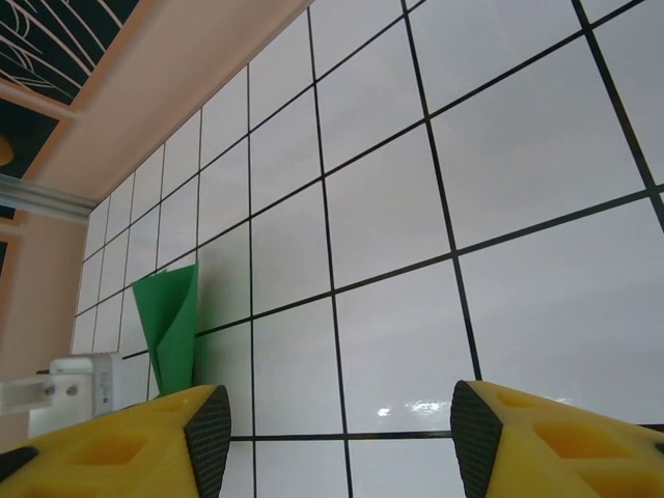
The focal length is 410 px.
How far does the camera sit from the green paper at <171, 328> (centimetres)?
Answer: 38.0 centimetres.
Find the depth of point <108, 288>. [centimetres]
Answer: 63.1 centimetres.
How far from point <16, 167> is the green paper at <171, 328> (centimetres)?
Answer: 54.1 centimetres.
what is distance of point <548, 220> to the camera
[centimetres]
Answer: 21.5 centimetres.
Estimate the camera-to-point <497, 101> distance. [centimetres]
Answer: 24.9 centimetres.
